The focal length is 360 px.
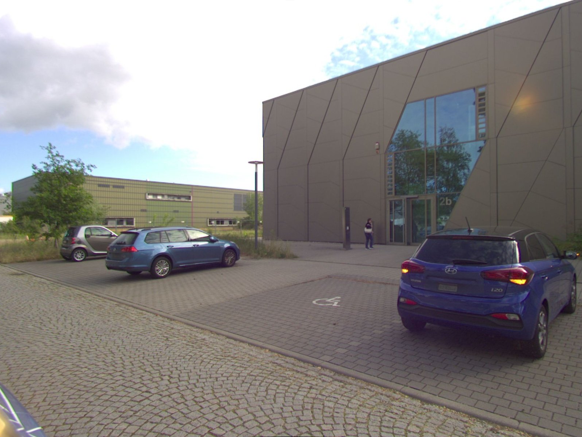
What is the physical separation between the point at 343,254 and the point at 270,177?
1132 cm

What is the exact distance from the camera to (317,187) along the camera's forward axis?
75.9 feet

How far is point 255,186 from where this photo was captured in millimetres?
16592

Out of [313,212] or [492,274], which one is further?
[313,212]

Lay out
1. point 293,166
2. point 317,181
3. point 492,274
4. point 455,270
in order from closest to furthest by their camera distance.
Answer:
point 492,274
point 455,270
point 317,181
point 293,166

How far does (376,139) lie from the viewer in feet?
66.7

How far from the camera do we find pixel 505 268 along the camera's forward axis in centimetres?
415

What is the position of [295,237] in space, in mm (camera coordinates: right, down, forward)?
(316, 1219, 24224)

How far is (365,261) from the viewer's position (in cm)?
1331

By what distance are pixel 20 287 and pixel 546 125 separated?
63.4ft

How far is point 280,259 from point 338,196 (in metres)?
8.51

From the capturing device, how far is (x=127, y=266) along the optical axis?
10.0 metres

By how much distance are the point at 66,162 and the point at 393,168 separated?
17.3 meters

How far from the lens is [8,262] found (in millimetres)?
16035

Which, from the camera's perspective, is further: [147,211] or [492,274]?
[147,211]

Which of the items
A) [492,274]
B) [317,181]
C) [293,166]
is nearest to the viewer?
[492,274]

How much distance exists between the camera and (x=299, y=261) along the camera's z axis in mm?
13798

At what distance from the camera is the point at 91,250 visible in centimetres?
1624

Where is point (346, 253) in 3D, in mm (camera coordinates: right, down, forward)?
(2503, 1537, 16392)

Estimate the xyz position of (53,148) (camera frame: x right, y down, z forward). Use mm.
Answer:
(-12185, -3498, 18680)

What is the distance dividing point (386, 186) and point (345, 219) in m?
3.97

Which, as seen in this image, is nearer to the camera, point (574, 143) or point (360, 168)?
point (574, 143)

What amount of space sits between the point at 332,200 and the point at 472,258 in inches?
708
